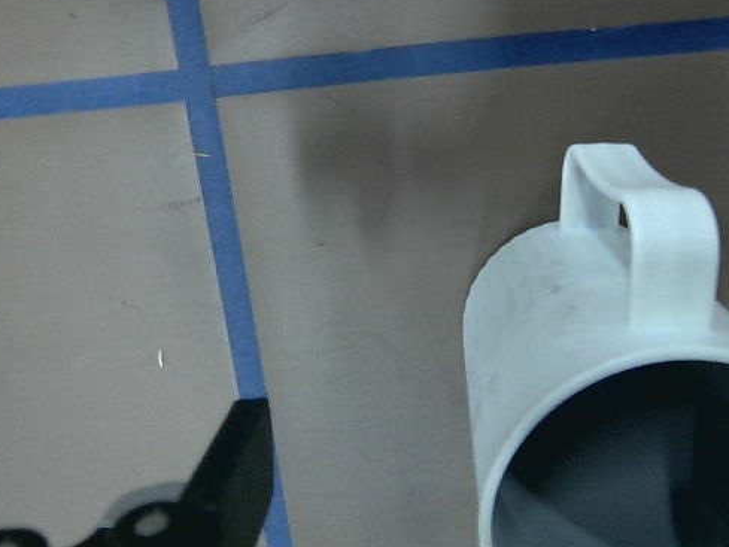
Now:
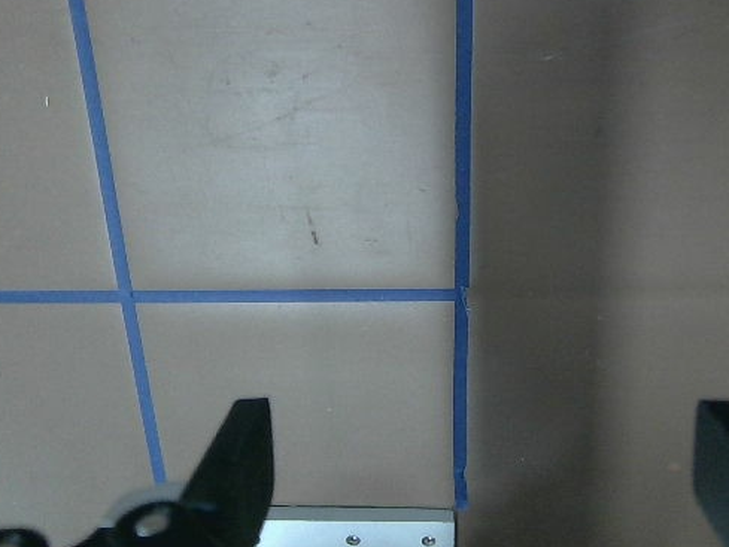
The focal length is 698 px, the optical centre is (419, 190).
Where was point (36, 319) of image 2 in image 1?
out of view
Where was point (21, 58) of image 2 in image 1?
[112, 290]
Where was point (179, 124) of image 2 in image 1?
[401, 380]
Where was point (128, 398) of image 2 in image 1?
out of view
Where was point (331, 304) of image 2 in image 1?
out of view
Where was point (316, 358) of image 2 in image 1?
out of view
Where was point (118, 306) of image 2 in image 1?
out of view
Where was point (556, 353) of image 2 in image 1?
out of view
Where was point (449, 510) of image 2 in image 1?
out of view
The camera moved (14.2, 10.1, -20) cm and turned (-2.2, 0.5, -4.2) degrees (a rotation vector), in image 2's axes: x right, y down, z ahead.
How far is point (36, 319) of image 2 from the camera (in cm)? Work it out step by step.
Same point in image 1: out of view, so can't triangulate
Depth by eye ≈ 50.5 cm
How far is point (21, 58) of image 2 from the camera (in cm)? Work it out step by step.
Same point in image 1: (112, 290)
Lens distortion: small
With the camera's turn undone = (112, 290) rotated by (2.2, -0.5, 4.2) degrees = (100, 240)
Shift in y = 240 - 58 = 182 px
Pixels from centre = 240 - 190 = 50 px
Depth = (focal length · move down - pixels from centre · move ahead) / shift = (698 · 10.1 - 50 · (-20)) / 182 = (7049.8 - (-1000)) / 182 = 8049.8 / 182 = 44.2 cm
